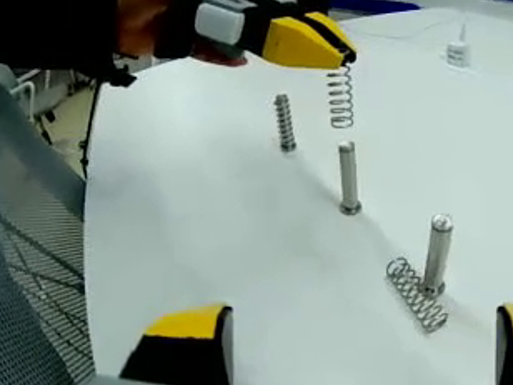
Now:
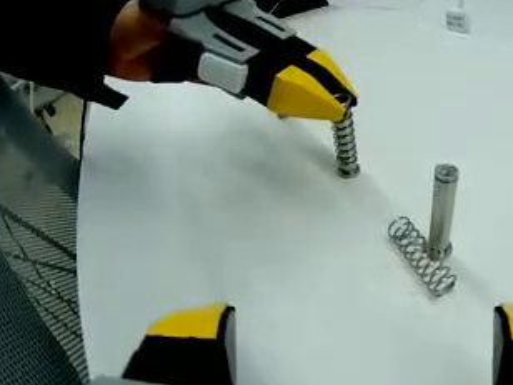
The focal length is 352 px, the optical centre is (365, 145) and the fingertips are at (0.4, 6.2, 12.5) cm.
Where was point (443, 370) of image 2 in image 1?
out of view
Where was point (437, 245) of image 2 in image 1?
[431, 285]
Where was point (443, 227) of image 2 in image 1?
[438, 269]
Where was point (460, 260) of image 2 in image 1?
[452, 298]
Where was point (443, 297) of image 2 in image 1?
[436, 332]
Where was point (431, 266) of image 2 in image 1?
[425, 305]
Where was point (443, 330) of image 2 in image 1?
[435, 363]
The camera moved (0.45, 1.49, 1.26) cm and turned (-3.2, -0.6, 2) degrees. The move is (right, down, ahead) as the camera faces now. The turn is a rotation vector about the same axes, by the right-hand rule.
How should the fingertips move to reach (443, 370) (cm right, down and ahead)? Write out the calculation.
In image 1: out of view, so can't triangulate
Depth ≈ 13.1 cm
Right of the camera ≈ 3.5 cm
Down from the camera ≈ 10.1 cm
Offset = (right, down, depth) - fingertips = (3.5, 10.1, 13.1) - (0.4, 6.2, 12.5) = (3.1, 3.9, 0.6) cm
If I closed now, would that point be between the fingertips? no
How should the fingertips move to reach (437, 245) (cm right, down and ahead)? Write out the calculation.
In image 1: (431, 285)
Lens distortion: too large to triangulate
Depth ≈ 18.5 cm
Right of the camera ≈ 3.9 cm
Down from the camera ≈ 5.5 cm
Offset = (right, down, depth) - fingertips = (3.9, 5.5, 18.5) - (0.4, 6.2, 12.5) = (3.5, -0.7, 6.0) cm
If I closed now, would that point be between the fingertips? no
